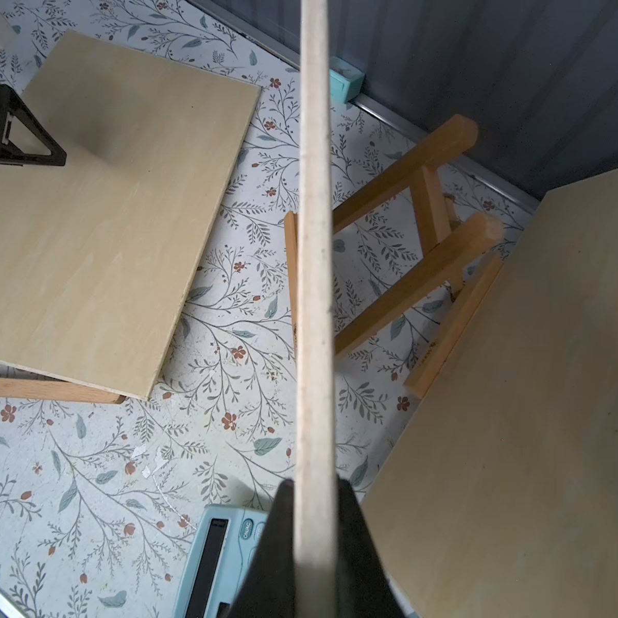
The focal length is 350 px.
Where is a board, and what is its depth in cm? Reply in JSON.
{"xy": [45, 275], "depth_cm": 39.2}
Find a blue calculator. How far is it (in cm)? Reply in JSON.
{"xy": [230, 526], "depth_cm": 34.7}
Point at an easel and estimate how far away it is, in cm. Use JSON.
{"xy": [457, 241], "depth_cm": 23.3}
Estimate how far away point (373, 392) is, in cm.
42.2
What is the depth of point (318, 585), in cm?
6.2
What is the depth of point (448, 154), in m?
0.249
